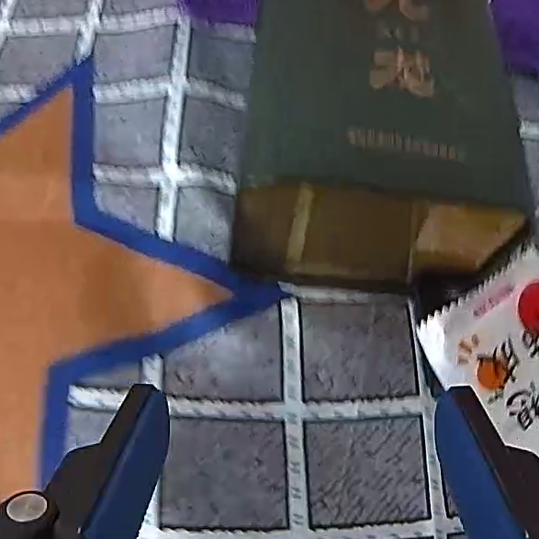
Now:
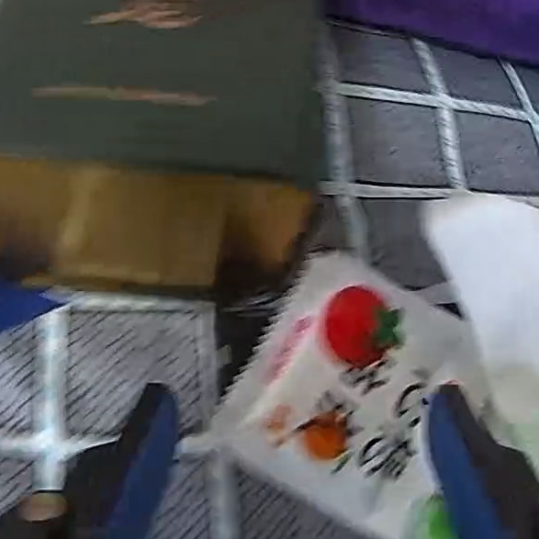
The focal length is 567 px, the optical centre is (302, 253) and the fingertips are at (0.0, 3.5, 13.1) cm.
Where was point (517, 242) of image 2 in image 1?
out of view
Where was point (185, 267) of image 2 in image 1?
[395, 268]
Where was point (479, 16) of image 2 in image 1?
out of view
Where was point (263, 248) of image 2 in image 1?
[467, 255]
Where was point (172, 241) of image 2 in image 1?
[392, 248]
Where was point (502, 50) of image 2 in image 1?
out of view
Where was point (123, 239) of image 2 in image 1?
[349, 245]
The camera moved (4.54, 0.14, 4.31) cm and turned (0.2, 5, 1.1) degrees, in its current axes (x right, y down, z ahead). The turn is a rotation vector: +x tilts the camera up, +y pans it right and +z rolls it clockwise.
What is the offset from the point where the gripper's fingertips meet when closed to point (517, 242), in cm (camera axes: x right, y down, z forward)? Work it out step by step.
Match in image 1: out of view, so can't triangulate
Estimated depth ≈ 12.5 cm
Right of the camera ≈ 5.0 cm
Down from the camera ≈ -0.3 cm
From the fingertips = (right, down, depth) - fingertips = (5.0, -0.3, 12.5) - (0.0, 3.5, 13.1) = (5.0, -3.8, -0.6) cm
Between the fingers? no
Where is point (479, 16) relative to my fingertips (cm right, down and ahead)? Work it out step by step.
Match in image 1: out of view, so can't triangulate
Estimated depth ≈ 20.1 cm
Right of the camera ≈ 7.0 cm
Down from the camera ≈ -9.3 cm
From the fingertips = (right, down, depth) - fingertips = (7.0, -9.3, 20.1) - (0.0, 3.5, 13.1) = (7.0, -12.8, 7.0) cm
Between the fingers? no
